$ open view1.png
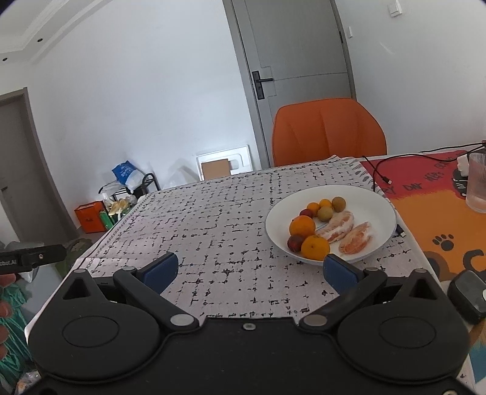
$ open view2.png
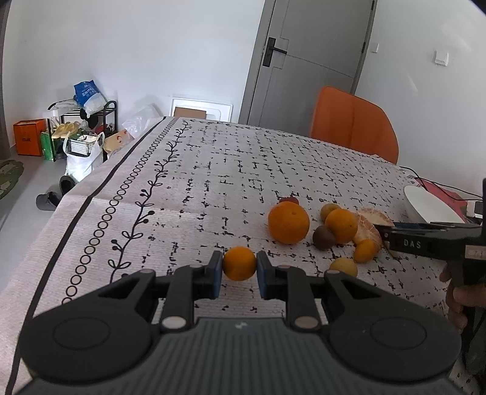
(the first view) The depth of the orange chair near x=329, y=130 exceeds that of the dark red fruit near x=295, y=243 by 55.1 cm.
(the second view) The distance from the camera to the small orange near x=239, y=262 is 13.7 cm.
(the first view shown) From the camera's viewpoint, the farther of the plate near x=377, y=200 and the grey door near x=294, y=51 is the grey door.
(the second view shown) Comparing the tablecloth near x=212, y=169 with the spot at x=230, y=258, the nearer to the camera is the spot at x=230, y=258.
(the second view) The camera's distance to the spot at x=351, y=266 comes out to 18.3 cm.
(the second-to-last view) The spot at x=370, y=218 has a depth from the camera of 33.2 cm.
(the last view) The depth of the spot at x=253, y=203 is 26.5 cm.
